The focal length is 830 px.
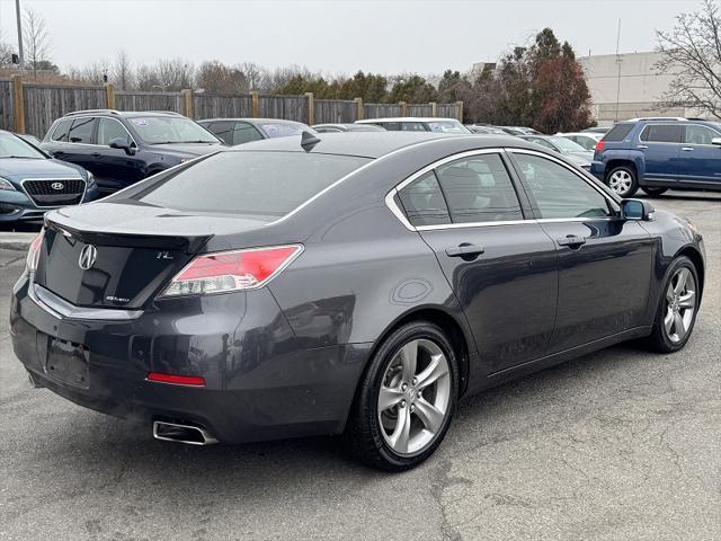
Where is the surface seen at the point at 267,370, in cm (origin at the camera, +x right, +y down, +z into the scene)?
(-37, 39, 327)

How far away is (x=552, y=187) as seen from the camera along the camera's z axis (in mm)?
4824

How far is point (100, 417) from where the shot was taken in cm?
445

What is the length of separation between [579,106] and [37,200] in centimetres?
3568

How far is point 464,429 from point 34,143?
35.6 feet

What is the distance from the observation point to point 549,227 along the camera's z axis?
463 cm

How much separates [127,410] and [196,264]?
2.17ft

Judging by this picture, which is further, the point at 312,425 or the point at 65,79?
the point at 65,79

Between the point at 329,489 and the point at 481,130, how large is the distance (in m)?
20.6

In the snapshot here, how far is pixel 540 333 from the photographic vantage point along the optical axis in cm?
448

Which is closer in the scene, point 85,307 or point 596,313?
point 85,307

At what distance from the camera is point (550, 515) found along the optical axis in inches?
133

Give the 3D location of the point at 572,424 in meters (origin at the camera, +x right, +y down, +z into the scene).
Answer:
(1.13, 0.82, 4.42)

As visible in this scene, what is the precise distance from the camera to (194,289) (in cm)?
325

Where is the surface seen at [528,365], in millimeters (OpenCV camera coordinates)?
(911, 515, 4492)

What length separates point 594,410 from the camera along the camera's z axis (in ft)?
15.2

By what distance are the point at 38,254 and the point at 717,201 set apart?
55.4ft

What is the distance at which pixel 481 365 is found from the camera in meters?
4.16

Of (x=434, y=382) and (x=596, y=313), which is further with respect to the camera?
(x=596, y=313)

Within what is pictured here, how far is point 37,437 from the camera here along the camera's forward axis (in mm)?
4172

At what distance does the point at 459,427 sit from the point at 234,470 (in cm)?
123

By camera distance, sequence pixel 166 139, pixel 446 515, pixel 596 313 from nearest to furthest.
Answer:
1. pixel 446 515
2. pixel 596 313
3. pixel 166 139

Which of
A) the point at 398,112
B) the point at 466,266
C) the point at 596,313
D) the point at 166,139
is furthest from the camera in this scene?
the point at 398,112
